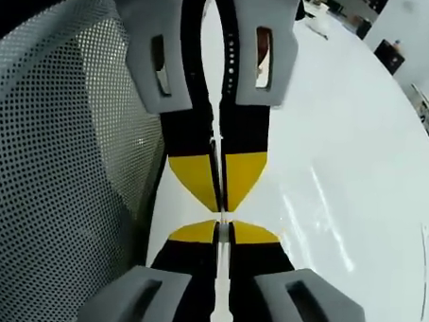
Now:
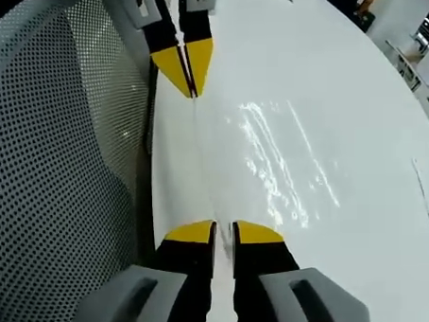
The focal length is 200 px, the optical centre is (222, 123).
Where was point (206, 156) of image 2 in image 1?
hidden
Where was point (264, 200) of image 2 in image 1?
hidden
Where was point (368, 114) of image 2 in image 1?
[388, 177]
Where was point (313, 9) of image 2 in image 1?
[346, 49]
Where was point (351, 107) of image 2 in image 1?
[372, 170]
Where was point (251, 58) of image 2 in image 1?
[279, 108]
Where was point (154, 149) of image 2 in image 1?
[156, 208]
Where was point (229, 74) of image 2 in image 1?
hidden
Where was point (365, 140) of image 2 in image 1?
[379, 208]
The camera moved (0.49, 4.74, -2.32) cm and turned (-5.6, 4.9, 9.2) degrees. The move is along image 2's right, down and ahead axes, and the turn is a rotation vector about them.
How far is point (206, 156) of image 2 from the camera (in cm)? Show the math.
Same point in image 1: hidden, so can't triangulate
Estimated depth ≈ 20.6 cm
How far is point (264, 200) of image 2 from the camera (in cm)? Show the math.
Same point in image 1: hidden, so can't triangulate
Estimated depth ≈ 19.4 cm
